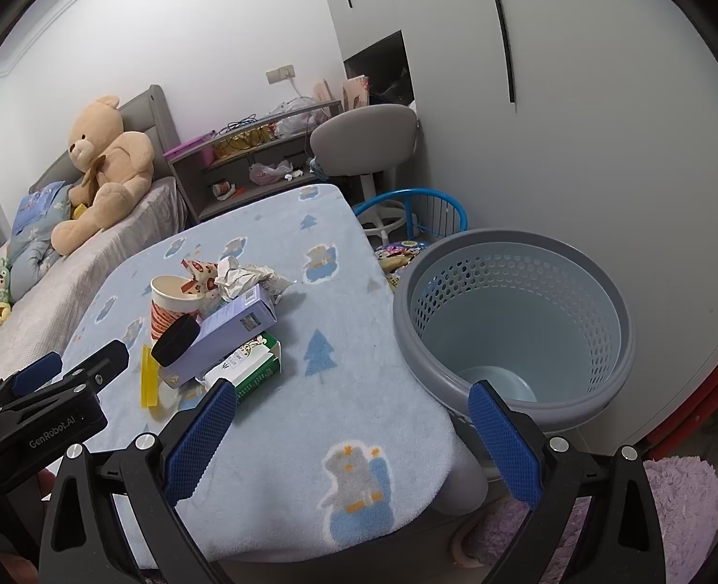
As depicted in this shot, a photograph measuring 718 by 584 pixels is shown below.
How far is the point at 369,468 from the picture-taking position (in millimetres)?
186

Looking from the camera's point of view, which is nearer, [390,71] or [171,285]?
[171,285]

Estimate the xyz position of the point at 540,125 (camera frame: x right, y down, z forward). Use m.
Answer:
(0.319, -0.294, 0.373)

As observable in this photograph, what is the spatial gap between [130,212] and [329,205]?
1.010m

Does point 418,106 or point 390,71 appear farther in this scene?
point 390,71

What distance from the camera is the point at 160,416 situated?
0.799 ft

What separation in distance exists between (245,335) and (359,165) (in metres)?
0.779

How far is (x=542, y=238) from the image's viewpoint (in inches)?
12.46

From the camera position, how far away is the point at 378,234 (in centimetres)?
111.0

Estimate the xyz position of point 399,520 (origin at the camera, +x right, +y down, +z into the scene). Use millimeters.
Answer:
(29, 155, 151)

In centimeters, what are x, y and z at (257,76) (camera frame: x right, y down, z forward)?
(-61.8, -134.2, 135.3)

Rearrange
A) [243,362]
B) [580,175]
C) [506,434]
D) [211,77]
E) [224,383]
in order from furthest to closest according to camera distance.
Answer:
1. [211,77]
2. [580,175]
3. [243,362]
4. [224,383]
5. [506,434]

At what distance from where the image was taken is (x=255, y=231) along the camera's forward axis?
1.746 ft

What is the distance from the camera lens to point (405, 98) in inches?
47.85

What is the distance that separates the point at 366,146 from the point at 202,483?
0.912 metres

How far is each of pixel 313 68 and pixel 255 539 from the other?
2035 millimetres

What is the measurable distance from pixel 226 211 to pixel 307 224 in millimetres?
919

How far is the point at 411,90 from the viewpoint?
1.195 meters

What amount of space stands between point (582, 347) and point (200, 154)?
1699 mm

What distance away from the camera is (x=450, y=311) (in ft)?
1.268

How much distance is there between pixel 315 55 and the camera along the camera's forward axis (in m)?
1.358

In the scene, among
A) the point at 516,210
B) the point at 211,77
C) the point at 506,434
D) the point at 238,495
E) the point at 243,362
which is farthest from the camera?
the point at 211,77

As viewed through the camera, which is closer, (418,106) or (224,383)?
(224,383)
